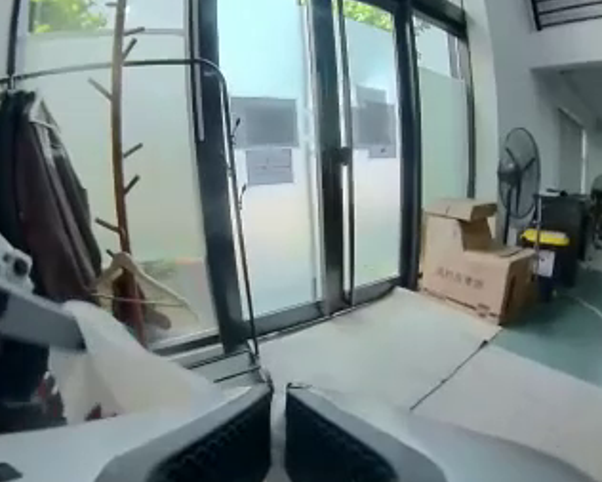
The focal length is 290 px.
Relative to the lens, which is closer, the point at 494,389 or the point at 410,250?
the point at 494,389

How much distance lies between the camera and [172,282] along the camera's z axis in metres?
1.520

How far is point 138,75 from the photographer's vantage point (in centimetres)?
124.2

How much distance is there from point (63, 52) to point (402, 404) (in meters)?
2.397

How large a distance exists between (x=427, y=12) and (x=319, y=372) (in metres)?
3.015

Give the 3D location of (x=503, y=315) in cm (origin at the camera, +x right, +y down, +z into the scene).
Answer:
(142.0, 51.3, 176.6)

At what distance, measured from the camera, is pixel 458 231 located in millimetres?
1981

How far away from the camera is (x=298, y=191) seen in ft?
5.919

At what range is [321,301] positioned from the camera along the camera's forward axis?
2040 millimetres

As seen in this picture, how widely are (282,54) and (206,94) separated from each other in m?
0.586

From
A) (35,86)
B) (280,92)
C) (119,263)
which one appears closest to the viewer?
(119,263)

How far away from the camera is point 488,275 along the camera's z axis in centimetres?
180.7

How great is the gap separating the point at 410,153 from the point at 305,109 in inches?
38.00

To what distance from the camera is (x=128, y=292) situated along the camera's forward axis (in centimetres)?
78.8

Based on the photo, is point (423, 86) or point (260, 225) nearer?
point (260, 225)

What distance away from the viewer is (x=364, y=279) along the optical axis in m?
2.229

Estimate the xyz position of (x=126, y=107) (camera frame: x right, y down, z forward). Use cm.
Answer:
(-88.4, -68.8, 124.9)

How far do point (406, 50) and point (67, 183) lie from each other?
96.54 inches

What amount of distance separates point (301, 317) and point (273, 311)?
0.228 meters

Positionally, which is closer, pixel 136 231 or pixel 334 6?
pixel 136 231

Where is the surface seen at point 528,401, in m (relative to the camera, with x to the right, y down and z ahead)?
(1.105, 0.763, 1.087)

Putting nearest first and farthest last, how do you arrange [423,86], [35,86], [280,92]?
[35,86], [280,92], [423,86]

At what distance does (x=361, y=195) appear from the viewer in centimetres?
204.8
